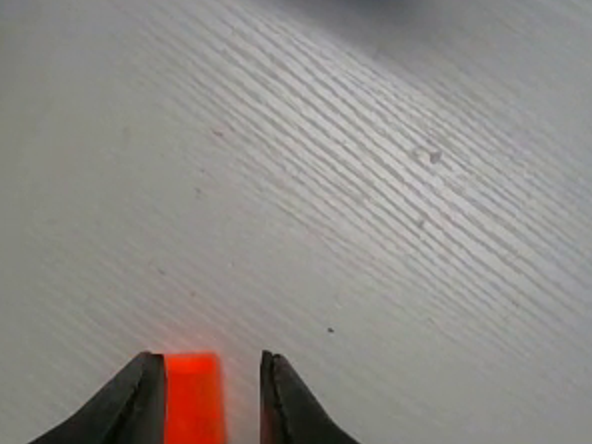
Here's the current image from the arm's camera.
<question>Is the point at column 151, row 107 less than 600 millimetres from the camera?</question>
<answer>Yes</answer>
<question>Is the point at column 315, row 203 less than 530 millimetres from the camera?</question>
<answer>Yes</answer>
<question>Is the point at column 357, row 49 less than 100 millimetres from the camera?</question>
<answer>No</answer>
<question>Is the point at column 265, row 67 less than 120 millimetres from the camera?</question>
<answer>No</answer>
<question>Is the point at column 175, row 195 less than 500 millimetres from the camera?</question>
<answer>Yes</answer>
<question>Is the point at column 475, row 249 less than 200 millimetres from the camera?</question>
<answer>No</answer>
